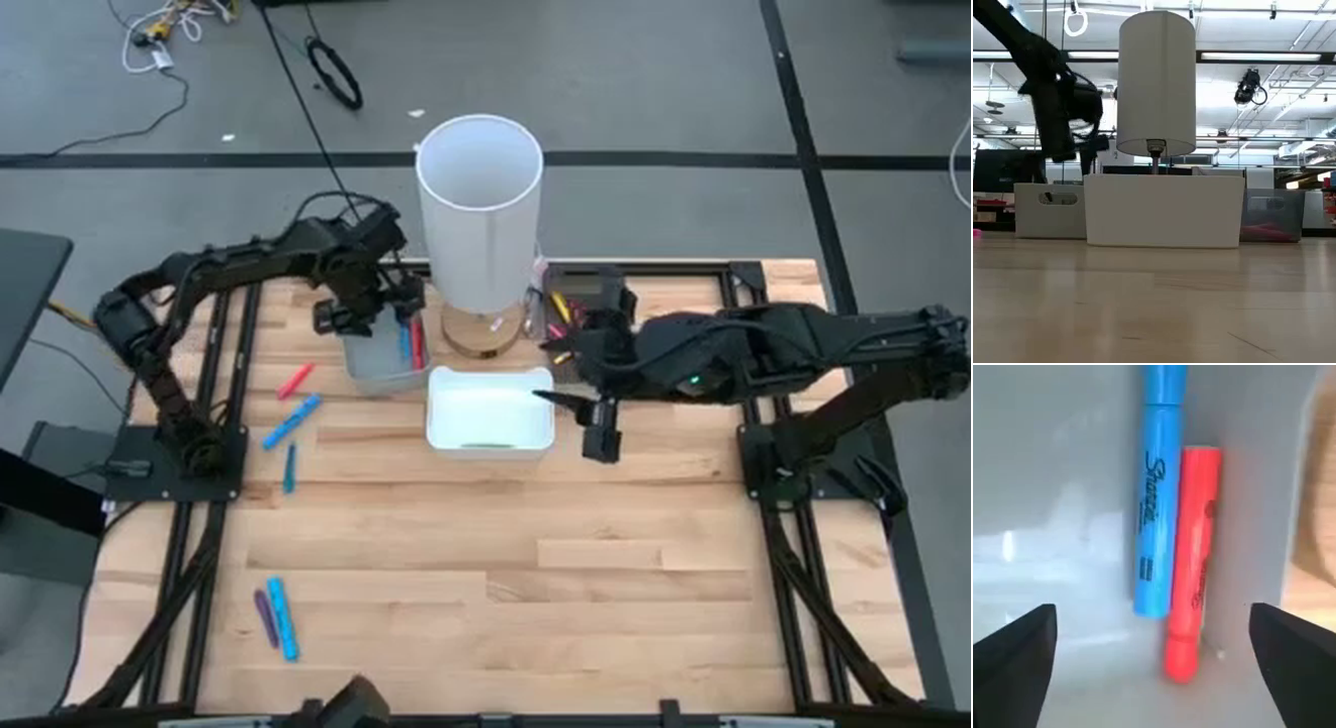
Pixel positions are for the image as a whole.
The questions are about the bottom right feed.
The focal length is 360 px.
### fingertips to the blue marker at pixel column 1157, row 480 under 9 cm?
Yes

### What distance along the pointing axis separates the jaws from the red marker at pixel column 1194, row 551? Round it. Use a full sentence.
Looking down the gripper's axis, the fingertips are behind the red marker at pixel column 1194, row 551 by 6 cm.

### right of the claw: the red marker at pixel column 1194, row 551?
Yes

